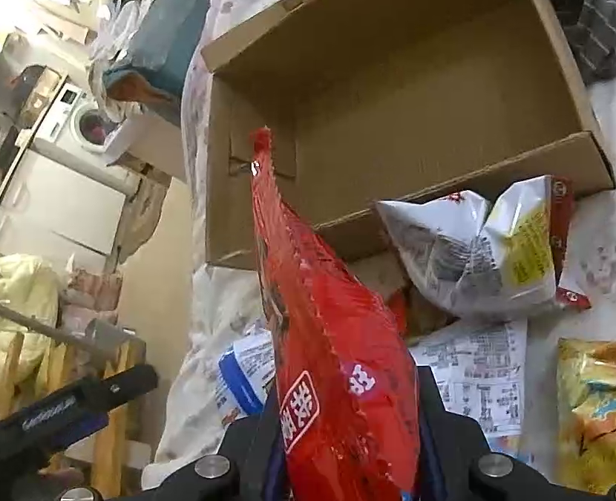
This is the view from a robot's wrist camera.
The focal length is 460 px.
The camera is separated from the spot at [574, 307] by 22.0cm.
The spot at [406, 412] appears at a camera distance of 8.6cm.
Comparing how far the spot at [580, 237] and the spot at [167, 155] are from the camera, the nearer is the spot at [580, 237].
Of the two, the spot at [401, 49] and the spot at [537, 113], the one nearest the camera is the spot at [537, 113].
